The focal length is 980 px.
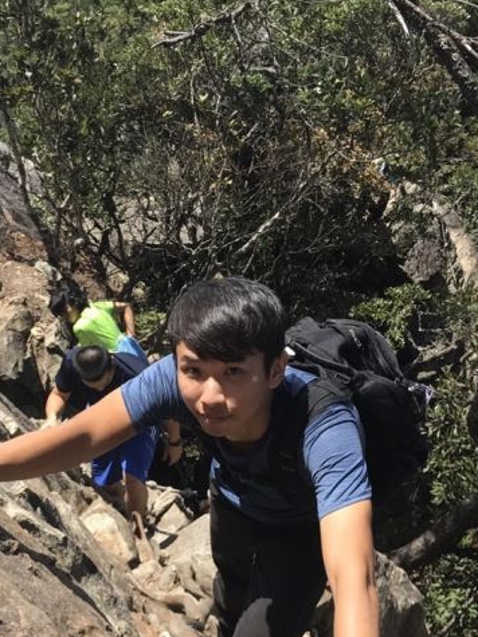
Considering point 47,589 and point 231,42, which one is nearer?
point 47,589

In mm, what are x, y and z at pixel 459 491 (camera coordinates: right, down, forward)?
(3034, 2388, 13424)

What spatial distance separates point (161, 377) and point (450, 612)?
10283 mm

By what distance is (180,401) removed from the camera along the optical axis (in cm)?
350

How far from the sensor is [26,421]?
964cm

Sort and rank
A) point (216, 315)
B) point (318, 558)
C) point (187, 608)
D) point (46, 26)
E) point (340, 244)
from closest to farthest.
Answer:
point (216, 315) → point (318, 558) → point (187, 608) → point (46, 26) → point (340, 244)

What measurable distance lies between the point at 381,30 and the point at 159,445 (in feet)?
31.8

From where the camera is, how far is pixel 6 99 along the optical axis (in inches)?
592

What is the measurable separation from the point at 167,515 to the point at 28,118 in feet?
26.5

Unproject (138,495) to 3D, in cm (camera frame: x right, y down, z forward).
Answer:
(-82, 145, 791)

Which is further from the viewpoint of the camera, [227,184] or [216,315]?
[227,184]

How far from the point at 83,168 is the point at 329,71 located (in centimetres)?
444

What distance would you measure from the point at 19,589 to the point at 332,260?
14253 millimetres

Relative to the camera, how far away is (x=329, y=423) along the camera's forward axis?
132 inches

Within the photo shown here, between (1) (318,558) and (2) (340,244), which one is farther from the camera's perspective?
(2) (340,244)

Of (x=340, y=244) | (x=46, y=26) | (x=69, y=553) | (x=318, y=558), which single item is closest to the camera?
(x=318, y=558)

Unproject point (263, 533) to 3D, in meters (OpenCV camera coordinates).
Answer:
(0.10, 0.90, 4.05)

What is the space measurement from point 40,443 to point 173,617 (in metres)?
2.51

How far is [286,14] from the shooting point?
16.2 metres

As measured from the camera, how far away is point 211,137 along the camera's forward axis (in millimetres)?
15868

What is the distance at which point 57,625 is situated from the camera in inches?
149

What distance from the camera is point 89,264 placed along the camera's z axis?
16.3 m

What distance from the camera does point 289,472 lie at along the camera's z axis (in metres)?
3.61
